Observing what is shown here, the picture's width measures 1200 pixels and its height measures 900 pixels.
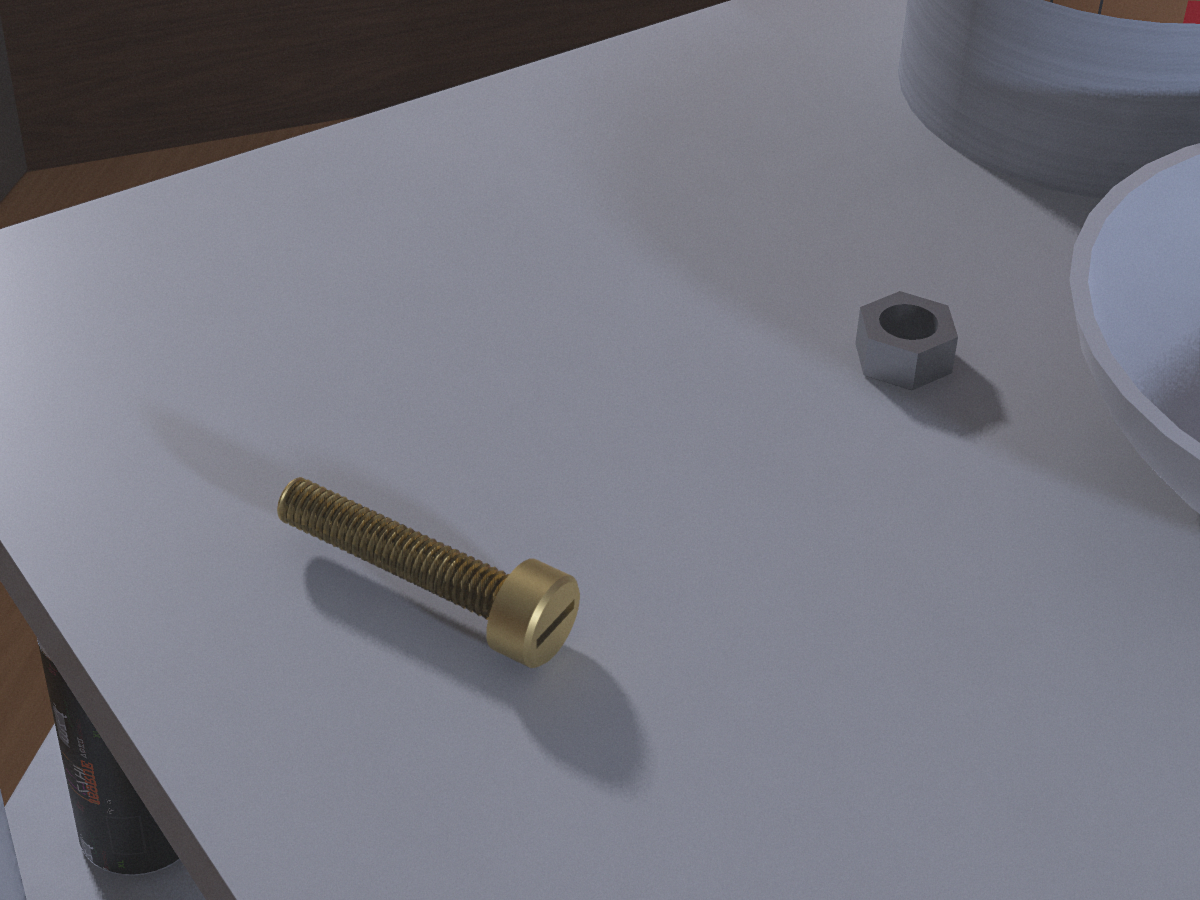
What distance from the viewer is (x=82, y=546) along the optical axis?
0.342 meters

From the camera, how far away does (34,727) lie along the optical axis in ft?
7.054

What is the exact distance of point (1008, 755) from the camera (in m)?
0.313

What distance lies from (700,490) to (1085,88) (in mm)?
122

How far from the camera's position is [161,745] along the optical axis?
1.017 ft

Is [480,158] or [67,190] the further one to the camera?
[67,190]

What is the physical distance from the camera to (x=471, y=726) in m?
0.314

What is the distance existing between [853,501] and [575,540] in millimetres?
47

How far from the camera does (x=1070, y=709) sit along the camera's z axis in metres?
0.320

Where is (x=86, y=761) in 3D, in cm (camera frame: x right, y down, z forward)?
(-21.0, 12.7, 86.9)

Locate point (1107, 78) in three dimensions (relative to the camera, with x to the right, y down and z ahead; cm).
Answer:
(9.7, -7.1, 40.9)

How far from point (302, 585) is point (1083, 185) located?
0.184 meters

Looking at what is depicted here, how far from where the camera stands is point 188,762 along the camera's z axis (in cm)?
30.8

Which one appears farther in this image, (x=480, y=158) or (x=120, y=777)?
(x=120, y=777)

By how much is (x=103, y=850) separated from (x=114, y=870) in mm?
12

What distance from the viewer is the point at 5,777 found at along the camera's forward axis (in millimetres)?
2099

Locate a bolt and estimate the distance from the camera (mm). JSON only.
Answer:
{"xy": [508, 603], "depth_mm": 315}

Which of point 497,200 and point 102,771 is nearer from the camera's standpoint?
point 497,200
